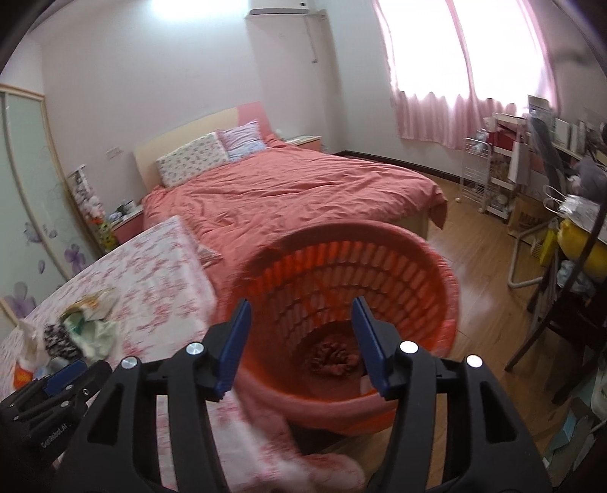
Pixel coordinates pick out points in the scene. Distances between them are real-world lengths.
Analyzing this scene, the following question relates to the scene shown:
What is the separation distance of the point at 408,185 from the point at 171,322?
1.060 metres

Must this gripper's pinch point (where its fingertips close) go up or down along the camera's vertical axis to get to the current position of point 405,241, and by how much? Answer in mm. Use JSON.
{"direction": "up", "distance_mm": 45}

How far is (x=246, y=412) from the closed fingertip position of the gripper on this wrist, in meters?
0.114

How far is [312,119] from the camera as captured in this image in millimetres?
2736

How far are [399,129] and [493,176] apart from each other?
1240 mm

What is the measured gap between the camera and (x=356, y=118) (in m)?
2.664

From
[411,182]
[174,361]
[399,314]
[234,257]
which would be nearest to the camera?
[174,361]

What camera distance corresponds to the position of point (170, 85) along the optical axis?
1.697m

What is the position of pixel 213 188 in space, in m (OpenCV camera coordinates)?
(-0.627, -0.422, 1.536)

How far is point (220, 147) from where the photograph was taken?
205.9 centimetres

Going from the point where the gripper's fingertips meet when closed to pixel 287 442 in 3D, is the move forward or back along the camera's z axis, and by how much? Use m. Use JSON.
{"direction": "forward", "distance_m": 0.029}

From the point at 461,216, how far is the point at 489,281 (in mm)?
693

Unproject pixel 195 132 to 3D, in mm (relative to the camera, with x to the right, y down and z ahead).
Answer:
(-1097, -1182, 2002)

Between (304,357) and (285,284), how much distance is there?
172 millimetres

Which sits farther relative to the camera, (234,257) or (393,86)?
(393,86)

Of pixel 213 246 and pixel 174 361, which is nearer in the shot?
pixel 174 361

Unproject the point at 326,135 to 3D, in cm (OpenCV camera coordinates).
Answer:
(33.9, -155.4, 294.8)

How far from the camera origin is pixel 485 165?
1500 millimetres

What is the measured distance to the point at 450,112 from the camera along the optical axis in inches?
60.82

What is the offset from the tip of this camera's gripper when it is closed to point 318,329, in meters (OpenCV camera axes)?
(0.032, 0.131, 0.328)

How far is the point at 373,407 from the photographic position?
0.456 ft

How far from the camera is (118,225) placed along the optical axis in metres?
1.691

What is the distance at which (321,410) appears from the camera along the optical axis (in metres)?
0.146

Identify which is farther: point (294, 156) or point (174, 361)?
point (294, 156)

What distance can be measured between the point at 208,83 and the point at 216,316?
2.638 meters

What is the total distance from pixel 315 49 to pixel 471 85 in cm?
206.3

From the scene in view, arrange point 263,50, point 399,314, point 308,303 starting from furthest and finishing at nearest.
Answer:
point 263,50 > point 308,303 > point 399,314
